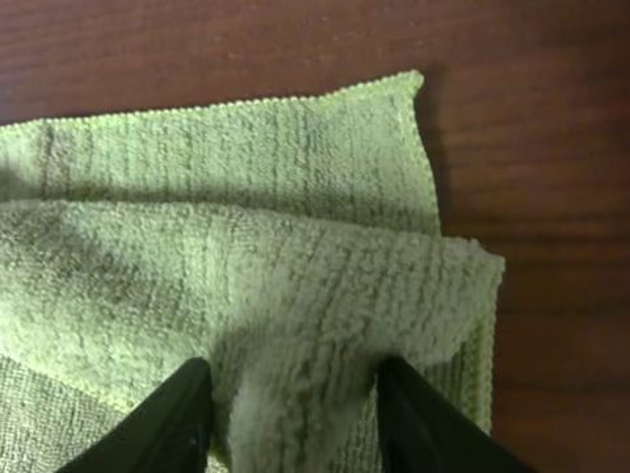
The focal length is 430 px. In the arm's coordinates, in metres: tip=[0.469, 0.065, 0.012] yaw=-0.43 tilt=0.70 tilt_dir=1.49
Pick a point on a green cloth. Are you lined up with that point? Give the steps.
Green cloth: at (104, 247)
Going straight down, the gripper lands at: (288, 391)
Error right in the picture ≈ -0.055 m
Error up in the picture ≈ 0.035 m
Picture right, in the arm's axes = (cos(yaw), sin(yaw)) = (cos(-0.43), sin(-0.43)) = (0.909, -0.417)
Picture up, in the arm's axes = (-sin(yaw), cos(yaw)) = (0.417, 0.909)
Move = error right × picture right + error up × picture up = -0.055 × (0.909, -0.417) + 0.035 × (0.417, 0.909) = (-0.035, 0.055) m
New position = tip + move = (0.469, 0.065) + (-0.035, 0.055) = (0.434, 0.120) m
Length of the move = √((-0.035)² + 0.055²) = 0.065 m
Lined up (within 0.02 m)? 0.065 ≥ 0.02, so no
